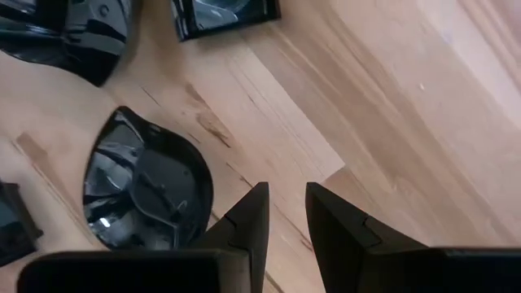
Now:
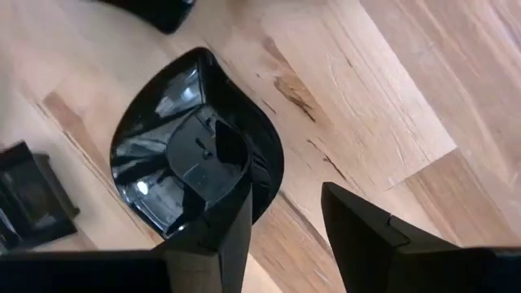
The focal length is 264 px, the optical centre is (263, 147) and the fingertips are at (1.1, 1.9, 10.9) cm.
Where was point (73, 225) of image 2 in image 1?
[35, 245]
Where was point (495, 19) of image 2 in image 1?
[356, 63]
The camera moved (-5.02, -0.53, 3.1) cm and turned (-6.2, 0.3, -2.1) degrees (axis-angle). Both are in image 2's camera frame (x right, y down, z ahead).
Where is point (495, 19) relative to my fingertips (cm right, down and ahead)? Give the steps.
Same point in image 1: (356, 63)
Lens distortion: small
Without the rotation = (356, 63) rotated by (6.2, -0.3, 2.1) degrees = (362, 34)
Shift in x = 362 - 495 = -133 px
Pixels from centre = 362 - 263 = 99 px
Depth = (focal length × move right - pixels from centre × move ahead) / shift = (264 × (-5.02) - 99 × 3.1) / (-133) = (-1325.28 - 306.9) / (-133) = -1632.18 / (-133) = 12.3 cm
Right of the camera = (x - centre x) × depth / focal length = (495 - 263) × 12.3 / 264 = 10.8 cm
Down from the camera = (y - centre y) × depth / focal length = (19 - 147) × 12.3 / 264 = -6.0 cm
From the fingertips = (right, down, depth) - fingertips = (10.8, -6.0, 12.3) - (1.1, 1.9, 10.9) = (9.7, -7.9, 1.4) cm
Is that point where the fingertips would close? no
